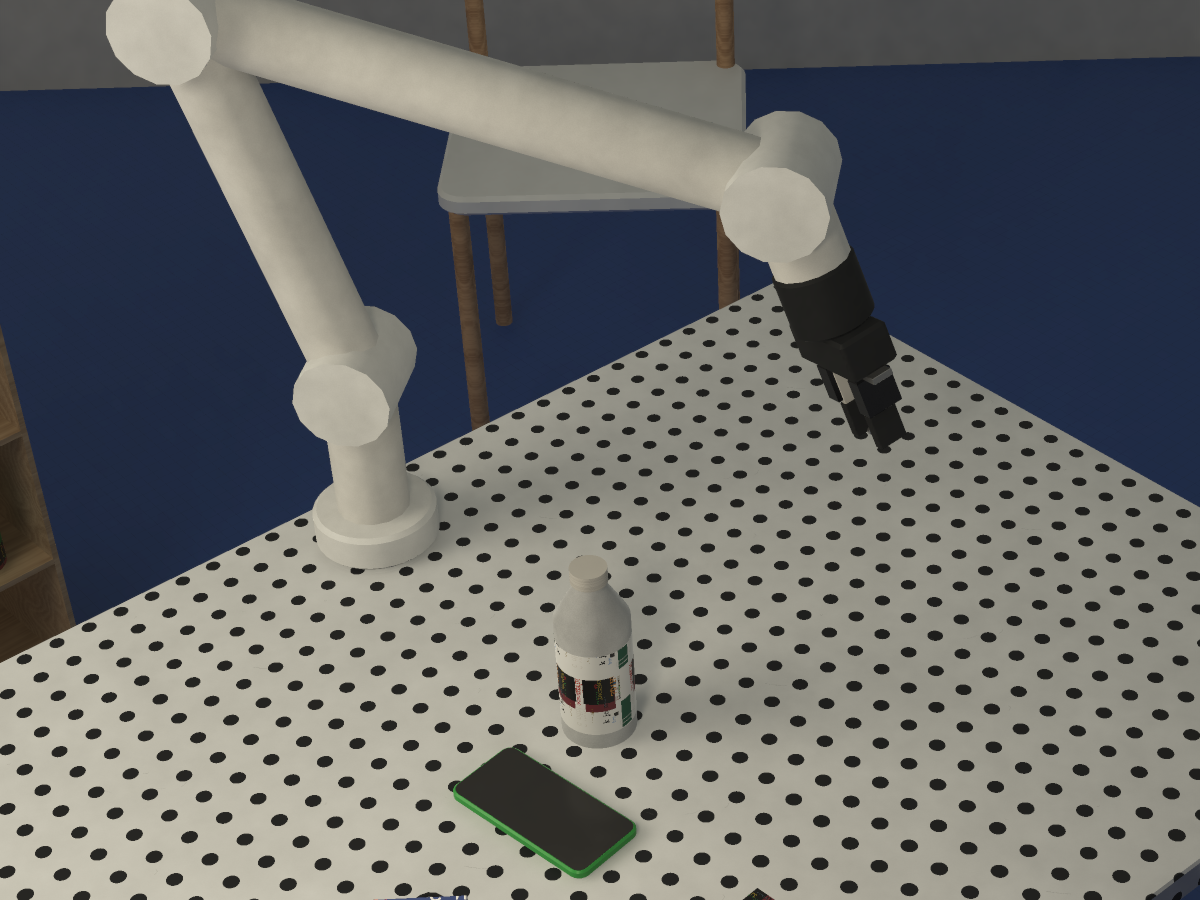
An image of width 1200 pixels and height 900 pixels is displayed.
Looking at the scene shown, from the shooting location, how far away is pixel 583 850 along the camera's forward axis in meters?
1.681

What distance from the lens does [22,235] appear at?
404.6cm

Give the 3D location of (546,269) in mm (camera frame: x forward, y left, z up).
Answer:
(3848, 93, 312)

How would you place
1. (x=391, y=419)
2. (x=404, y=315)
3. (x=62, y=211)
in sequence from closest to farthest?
(x=391, y=419)
(x=404, y=315)
(x=62, y=211)

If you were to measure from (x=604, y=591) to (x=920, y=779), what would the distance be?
28.8 centimetres

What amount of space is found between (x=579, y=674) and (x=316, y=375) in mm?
354

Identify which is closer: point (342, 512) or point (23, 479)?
point (342, 512)

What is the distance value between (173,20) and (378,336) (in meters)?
0.339

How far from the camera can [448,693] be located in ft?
6.055

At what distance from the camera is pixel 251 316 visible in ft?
12.388

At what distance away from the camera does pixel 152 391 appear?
11.829 feet

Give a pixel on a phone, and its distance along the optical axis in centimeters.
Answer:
(545, 812), 171.6 centimeters

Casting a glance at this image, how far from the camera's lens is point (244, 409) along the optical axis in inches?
139.72

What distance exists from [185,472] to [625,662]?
70.95 inches

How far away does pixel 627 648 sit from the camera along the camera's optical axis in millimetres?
1741

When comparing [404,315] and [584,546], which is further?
[404,315]

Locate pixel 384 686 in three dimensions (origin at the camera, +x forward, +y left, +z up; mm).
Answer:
(1857, 180, -198)

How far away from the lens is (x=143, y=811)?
175.3 centimetres
